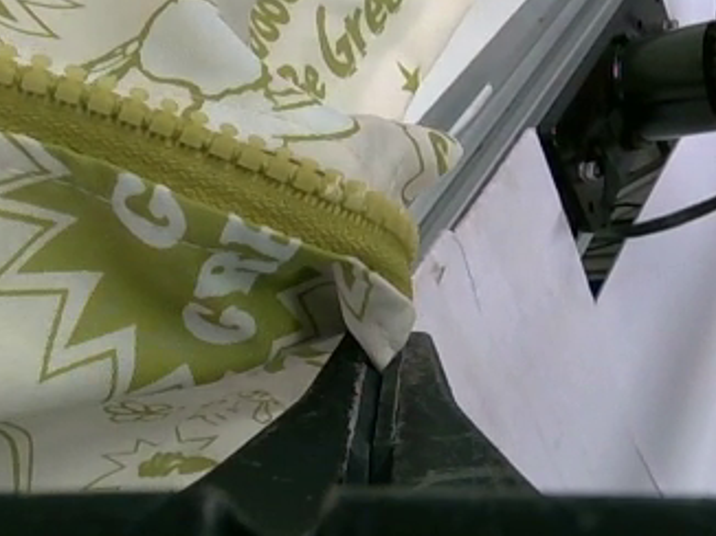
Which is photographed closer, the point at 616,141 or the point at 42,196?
the point at 42,196

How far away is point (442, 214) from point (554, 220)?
0.310 ft

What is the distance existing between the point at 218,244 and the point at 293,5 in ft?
0.309

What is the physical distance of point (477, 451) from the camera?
9.3 cm

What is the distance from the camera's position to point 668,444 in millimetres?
558

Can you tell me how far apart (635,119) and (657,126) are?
13 millimetres

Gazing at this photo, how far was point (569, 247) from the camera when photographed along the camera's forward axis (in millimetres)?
457

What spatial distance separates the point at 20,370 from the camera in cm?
13.0

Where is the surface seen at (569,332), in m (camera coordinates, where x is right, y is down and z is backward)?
(0.113, 0.035, -0.455)

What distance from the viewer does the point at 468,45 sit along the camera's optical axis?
396 mm

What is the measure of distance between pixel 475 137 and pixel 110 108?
0.973 ft

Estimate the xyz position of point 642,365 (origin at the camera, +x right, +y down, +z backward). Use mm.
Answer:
(178, 61, -529)

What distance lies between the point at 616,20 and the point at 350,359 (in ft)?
1.436

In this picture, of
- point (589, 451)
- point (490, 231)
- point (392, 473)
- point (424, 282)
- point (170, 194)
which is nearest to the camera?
point (392, 473)

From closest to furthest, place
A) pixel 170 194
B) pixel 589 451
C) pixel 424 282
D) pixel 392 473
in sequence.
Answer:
1. pixel 392 473
2. pixel 170 194
3. pixel 424 282
4. pixel 589 451

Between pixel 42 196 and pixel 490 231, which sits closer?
pixel 42 196

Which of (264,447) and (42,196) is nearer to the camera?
(264,447)

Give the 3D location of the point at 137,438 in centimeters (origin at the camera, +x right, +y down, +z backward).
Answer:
(-3.5, 2.7, -14.1)

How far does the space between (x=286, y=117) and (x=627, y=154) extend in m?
0.419

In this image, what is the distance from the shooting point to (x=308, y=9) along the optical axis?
205mm

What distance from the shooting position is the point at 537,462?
42.3 centimetres

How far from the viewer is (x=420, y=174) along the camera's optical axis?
0.157m

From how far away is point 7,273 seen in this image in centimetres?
12.9
